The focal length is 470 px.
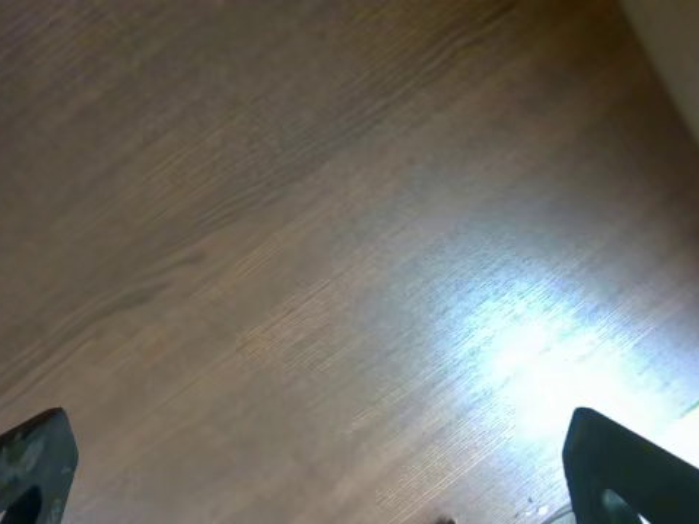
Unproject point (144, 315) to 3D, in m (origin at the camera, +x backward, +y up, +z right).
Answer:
(-0.351, -0.041, -0.156)

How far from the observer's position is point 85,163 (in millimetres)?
327

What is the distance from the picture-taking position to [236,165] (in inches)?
13.63

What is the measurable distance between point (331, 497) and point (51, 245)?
11.87 inches

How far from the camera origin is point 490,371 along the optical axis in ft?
1.345

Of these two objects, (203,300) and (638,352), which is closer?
(203,300)

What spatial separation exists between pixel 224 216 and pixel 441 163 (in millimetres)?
173

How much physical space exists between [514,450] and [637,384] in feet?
0.420

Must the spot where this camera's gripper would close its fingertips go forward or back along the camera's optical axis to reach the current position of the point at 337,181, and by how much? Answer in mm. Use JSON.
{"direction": "forward", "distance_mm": 267}

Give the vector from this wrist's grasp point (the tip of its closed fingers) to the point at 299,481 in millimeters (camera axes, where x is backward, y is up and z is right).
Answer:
(-300, -150, -37)

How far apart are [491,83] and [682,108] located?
6.69 inches

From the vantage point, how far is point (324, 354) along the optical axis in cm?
38.2

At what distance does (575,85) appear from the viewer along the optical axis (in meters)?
0.385

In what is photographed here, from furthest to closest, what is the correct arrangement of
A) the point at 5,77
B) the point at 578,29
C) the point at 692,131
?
the point at 692,131 > the point at 578,29 > the point at 5,77

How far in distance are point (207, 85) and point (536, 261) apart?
29.6cm

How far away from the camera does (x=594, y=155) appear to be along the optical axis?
1.305 feet

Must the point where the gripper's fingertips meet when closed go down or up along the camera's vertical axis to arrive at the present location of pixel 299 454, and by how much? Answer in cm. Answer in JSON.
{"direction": "down", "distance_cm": 12.6}

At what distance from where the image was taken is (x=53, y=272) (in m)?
0.335

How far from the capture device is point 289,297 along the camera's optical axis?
14.53 inches

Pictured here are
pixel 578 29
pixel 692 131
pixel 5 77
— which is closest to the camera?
pixel 5 77

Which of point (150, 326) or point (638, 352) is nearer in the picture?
point (150, 326)

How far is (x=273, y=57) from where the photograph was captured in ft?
1.112

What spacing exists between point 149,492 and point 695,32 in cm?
54.6

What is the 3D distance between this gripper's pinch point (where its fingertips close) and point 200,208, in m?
0.283

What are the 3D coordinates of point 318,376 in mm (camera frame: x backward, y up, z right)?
(-384, -93, -26)

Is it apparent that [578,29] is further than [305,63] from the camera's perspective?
Yes

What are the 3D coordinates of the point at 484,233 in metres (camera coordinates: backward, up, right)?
(-0.390, 0.023, 0.109)
